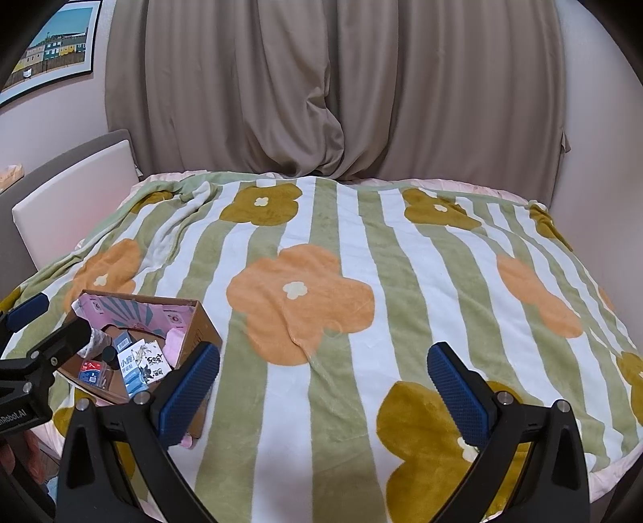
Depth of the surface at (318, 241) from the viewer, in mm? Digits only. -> 584
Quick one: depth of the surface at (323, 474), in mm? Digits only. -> 217
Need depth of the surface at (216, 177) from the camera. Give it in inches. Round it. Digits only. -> 33
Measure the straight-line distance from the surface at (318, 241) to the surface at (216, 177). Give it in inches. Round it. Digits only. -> 22
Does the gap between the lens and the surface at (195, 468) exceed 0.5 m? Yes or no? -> No.
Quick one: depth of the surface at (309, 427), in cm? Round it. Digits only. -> 27
